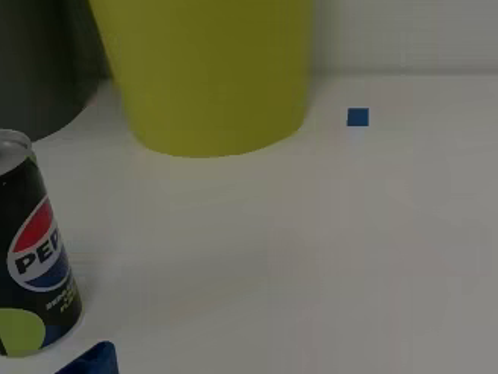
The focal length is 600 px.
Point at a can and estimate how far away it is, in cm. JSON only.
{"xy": [20, 250], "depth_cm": 27.3}
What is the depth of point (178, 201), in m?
0.43
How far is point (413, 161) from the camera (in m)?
0.47
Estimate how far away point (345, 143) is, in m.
0.50
